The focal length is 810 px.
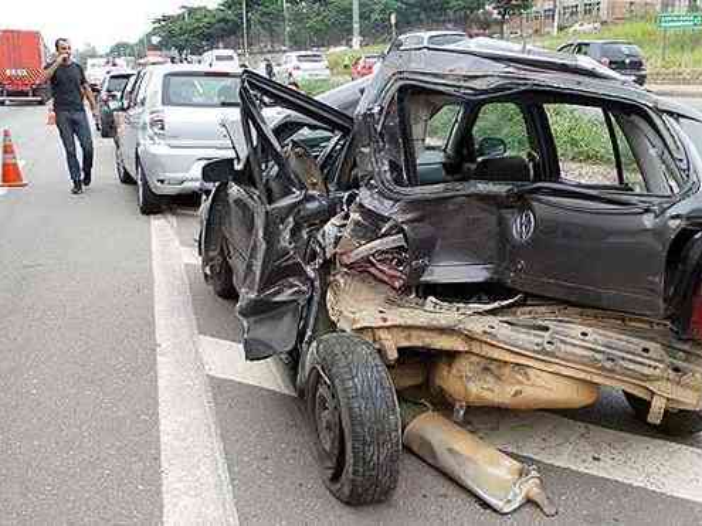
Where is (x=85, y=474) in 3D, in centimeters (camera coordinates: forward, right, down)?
(342, -111, 89)

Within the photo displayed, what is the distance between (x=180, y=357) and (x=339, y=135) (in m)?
1.62

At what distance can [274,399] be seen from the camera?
163 inches

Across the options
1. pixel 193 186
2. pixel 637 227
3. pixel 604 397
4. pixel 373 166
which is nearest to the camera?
pixel 637 227

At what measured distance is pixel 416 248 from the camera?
10.8 ft

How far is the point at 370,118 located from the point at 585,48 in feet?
72.2

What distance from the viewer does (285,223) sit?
397 centimetres

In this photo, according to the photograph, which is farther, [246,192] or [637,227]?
[246,192]

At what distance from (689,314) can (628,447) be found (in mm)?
901

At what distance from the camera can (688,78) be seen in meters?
25.7

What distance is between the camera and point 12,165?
11113 millimetres

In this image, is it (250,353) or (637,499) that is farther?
(250,353)

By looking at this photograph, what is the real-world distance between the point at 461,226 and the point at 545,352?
615 millimetres

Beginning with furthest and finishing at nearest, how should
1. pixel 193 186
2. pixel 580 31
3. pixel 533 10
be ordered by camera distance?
pixel 533 10, pixel 580 31, pixel 193 186

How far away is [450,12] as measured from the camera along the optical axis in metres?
61.4

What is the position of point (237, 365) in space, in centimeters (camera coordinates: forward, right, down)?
(461, -64, 58)

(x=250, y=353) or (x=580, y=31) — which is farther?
(x=580, y=31)

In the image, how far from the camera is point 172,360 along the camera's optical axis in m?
4.70

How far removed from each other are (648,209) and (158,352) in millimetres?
3017

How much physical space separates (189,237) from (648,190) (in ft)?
17.9

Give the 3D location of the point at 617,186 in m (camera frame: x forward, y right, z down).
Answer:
(3.45, 1.15, -0.33)

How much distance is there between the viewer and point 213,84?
912 centimetres

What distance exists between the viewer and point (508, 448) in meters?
3.64
